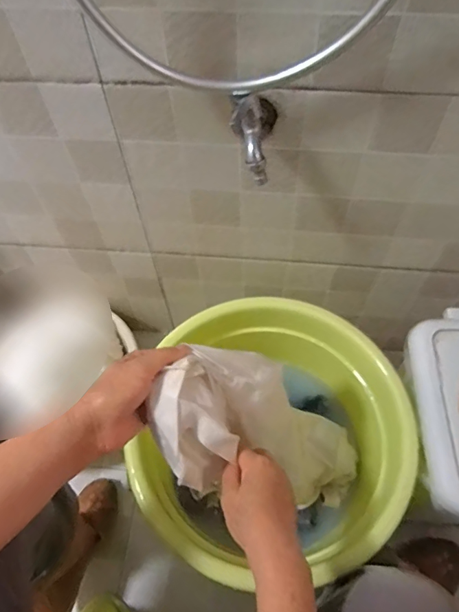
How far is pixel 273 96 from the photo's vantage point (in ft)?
1.57

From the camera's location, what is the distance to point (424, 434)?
1.805 ft

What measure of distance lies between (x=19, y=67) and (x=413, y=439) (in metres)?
0.62

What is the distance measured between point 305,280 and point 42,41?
1.640 ft

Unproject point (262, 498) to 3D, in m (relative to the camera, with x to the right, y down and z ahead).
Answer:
(0.030, 0.173, 0.400)

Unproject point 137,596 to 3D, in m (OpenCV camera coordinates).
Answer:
(-0.152, 0.481, 0.736)

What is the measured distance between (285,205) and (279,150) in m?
0.09

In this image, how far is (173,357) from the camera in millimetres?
422

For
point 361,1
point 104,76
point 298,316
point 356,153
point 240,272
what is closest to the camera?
point 361,1

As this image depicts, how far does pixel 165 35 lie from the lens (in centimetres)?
43.1

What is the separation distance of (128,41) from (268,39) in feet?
0.45

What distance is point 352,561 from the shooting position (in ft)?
1.57

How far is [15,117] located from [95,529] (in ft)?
2.04

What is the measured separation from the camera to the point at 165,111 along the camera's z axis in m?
0.51

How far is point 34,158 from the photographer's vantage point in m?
0.59

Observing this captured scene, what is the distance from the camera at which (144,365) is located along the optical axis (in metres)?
0.40

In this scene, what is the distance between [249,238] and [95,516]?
1.762 ft

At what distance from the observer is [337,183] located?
1.883ft

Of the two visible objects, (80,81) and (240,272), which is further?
(240,272)

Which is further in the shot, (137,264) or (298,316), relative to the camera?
(137,264)

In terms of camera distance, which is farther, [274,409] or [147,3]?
[274,409]

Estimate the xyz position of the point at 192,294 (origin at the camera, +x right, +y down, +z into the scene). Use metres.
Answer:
(-0.070, -0.021, 0.832)

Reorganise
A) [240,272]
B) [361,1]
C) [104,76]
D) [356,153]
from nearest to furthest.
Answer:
[361,1] < [104,76] < [356,153] < [240,272]
